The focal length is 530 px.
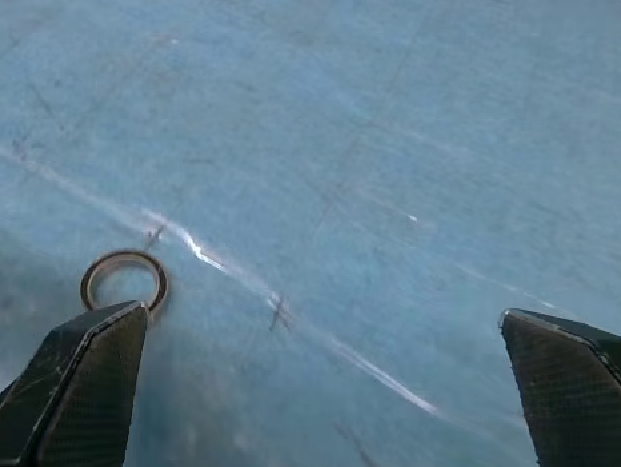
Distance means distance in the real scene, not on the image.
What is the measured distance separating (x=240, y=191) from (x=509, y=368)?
3.28 inches

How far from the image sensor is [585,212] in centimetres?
16.6

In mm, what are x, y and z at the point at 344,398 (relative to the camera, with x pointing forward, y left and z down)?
(118, -8, 37)

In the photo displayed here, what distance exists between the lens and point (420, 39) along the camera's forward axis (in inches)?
8.12

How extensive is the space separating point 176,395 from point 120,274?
0.035 m

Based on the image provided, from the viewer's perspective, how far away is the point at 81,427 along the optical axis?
0.067 metres

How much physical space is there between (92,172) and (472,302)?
0.109 metres

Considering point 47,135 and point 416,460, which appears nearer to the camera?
point 416,460

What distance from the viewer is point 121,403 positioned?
8.4cm

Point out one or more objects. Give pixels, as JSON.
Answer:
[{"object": "small thin metal ring", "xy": [125, 280]}]

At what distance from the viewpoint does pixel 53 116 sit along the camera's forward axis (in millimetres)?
155

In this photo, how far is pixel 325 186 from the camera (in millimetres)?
156

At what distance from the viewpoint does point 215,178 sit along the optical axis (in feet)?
0.494

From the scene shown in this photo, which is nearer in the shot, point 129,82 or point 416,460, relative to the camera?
point 416,460

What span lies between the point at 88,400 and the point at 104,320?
0.015 metres

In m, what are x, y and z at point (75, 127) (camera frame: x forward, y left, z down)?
(0.154, 0.070, -0.032)

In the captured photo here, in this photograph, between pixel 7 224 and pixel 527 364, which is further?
pixel 7 224

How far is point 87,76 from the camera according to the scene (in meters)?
0.167
